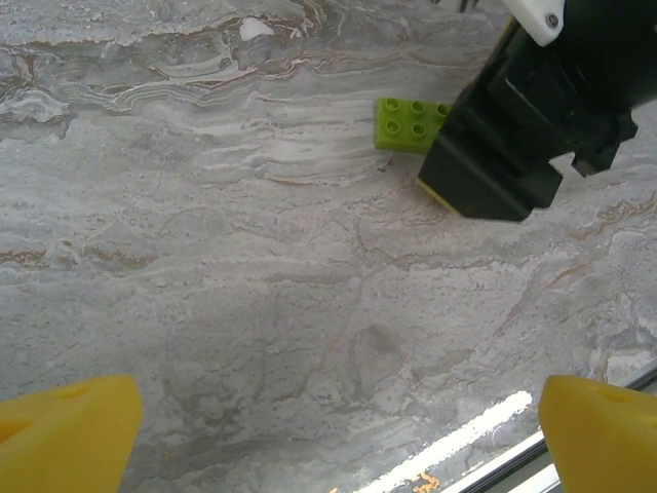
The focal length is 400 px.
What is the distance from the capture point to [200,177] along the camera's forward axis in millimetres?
227

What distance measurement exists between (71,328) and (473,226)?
0.735ft

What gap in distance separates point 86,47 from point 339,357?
0.777ft

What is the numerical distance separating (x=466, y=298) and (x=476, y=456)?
0.268ft

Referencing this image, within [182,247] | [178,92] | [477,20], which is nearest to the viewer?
[182,247]

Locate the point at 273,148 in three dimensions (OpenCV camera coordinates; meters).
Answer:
(-0.036, -0.058, 0.239)

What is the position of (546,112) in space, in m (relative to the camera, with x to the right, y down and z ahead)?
(0.084, -0.053, 0.157)

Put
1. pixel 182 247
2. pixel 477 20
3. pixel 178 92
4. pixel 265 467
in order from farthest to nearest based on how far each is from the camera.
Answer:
pixel 477 20, pixel 178 92, pixel 182 247, pixel 265 467

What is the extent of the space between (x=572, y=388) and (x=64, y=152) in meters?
0.255

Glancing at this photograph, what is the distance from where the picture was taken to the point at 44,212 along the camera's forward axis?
0.687 ft

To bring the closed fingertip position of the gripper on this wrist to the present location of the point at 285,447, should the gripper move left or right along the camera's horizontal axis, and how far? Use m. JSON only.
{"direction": "left", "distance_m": 0.024}

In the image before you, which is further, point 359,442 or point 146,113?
point 146,113

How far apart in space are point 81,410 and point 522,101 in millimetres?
170

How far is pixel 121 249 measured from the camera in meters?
0.210

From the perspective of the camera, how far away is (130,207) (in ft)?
0.710

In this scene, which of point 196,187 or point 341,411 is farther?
point 196,187

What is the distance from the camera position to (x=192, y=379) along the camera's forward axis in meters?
0.196

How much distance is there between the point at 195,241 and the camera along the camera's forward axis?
216 millimetres

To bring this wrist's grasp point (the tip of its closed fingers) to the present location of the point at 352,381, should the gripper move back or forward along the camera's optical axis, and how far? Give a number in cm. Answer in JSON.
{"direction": "forward", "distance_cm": 11.4}

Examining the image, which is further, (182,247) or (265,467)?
(182,247)

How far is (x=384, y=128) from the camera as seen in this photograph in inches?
9.40

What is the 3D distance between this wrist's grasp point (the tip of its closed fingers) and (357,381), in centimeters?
11.9

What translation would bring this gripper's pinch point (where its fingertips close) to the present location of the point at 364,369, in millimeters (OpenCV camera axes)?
(15, 28, 116)

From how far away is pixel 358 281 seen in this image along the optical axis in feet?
0.729

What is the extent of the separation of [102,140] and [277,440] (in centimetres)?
18.8

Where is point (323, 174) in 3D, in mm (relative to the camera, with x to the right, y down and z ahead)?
(-6, -43, 239)

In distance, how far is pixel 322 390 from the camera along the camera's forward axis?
8.00 inches
